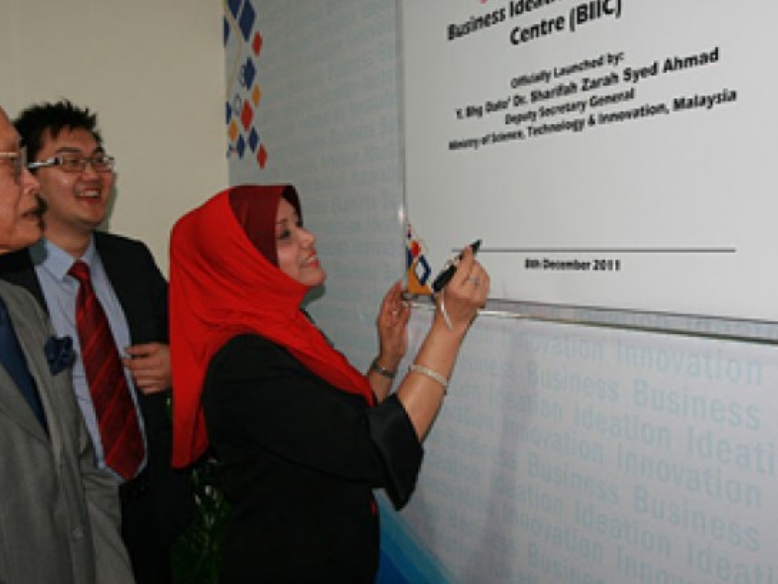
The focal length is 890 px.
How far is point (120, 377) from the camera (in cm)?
160.7
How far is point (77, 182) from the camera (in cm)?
165.4
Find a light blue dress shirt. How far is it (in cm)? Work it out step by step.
Location: (66, 324)
Edge pixels: (46, 239), (129, 479)
Span in the image = sqrt((129 - 46)**2 + (479 - 239)**2) = 254 px
Physical span ~ 45.8 cm
Depth = focal length * physical span / span in the image = 890 * 45.8 / 254 = 160.5 cm
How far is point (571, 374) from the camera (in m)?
1.205
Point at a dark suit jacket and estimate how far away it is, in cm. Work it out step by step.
Location: (144, 327)
Edge pixels: (93, 233), (184, 524)
Span in the image = sqrt((184 - 93)**2 + (524 - 233)**2) = 305 px
Physical span ~ 57.9 cm
Depth = focal length * physical span / span in the image = 890 * 57.9 / 305 = 169.0 cm
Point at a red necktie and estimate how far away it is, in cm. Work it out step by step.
Location: (106, 381)
Edge pixels: (77, 262), (129, 479)
Span in the image = sqrt((129 - 77)**2 + (479 - 262)**2) = 223 px
Physical span ~ 39.5 cm
Depth = focal length * physical span / span in the image = 890 * 39.5 / 223 = 157.6 cm
